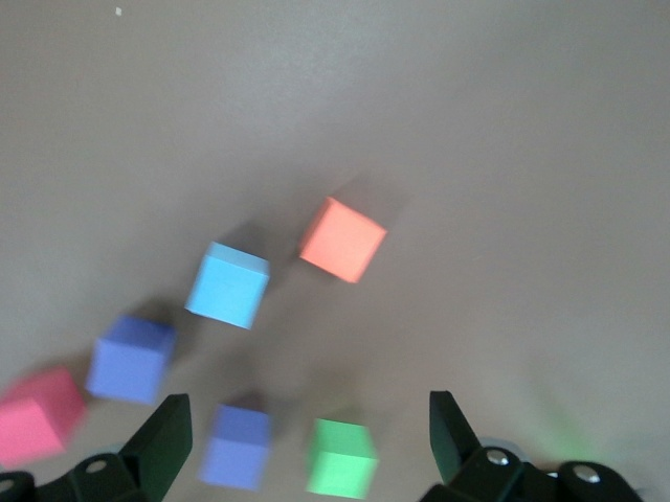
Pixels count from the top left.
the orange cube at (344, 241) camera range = 40.0 cm.
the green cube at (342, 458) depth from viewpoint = 47.1 cm.
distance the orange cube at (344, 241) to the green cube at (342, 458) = 26.2 cm.
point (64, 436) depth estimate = 42.1 cm.
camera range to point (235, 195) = 42.8 cm.
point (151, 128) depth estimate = 39.7 cm.
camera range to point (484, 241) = 48.7 cm.
